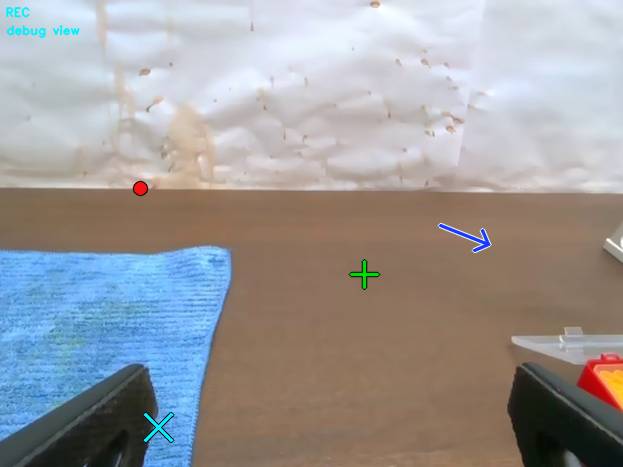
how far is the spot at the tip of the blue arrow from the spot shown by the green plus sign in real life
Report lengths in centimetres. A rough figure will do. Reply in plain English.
Straight-line distance, the spot shown by the green plus sign to the spot at the tip of the blue arrow: 17 centimetres.
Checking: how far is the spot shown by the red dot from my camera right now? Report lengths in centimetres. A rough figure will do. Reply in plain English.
From the viewpoint of this photo, the spot shown by the red dot is 61 centimetres away.
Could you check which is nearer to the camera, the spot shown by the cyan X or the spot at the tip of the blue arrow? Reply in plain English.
Comparing the spot shown by the cyan X and the spot at the tip of the blue arrow, the smaller distance from the camera belongs to the spot shown by the cyan X.
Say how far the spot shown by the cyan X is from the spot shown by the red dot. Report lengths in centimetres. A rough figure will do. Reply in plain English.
The vector from the spot shown by the cyan X to the spot shown by the red dot has a length of 41 centimetres.
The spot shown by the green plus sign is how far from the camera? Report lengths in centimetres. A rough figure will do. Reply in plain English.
The depth of the spot shown by the green plus sign is 44 centimetres.
